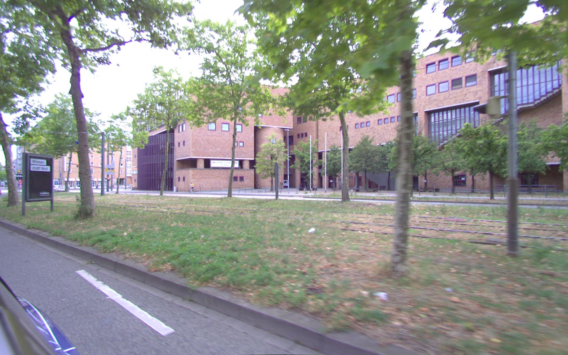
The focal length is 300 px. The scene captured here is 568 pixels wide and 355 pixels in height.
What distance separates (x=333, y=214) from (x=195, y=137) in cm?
4628

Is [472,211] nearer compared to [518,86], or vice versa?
[518,86]

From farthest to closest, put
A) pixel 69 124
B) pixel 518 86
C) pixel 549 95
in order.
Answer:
pixel 69 124 → pixel 549 95 → pixel 518 86

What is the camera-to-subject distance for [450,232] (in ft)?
25.1

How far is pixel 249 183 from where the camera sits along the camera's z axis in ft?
189

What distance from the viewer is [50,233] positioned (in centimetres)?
758

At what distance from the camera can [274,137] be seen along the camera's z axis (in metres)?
60.0

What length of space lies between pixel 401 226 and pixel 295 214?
4.71 meters

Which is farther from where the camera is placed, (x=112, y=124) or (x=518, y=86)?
(x=112, y=124)

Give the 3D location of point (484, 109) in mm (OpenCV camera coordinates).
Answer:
(3519, -1123, 5067)

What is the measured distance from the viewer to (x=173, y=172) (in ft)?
193

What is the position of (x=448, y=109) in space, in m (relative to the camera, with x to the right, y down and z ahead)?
(25.49, -9.84, 44.46)

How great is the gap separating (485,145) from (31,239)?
26295 millimetres

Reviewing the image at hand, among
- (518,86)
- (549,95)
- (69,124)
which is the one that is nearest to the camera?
(518,86)

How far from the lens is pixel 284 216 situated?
11259 mm

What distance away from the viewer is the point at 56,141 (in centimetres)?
4618

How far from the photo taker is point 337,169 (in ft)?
148

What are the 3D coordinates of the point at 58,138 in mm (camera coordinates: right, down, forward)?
(-33779, -5618, 45099)

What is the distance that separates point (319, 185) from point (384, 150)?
3034cm

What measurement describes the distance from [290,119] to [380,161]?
26.3m

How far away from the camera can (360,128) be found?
181 feet

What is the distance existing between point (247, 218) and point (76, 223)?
5378 millimetres
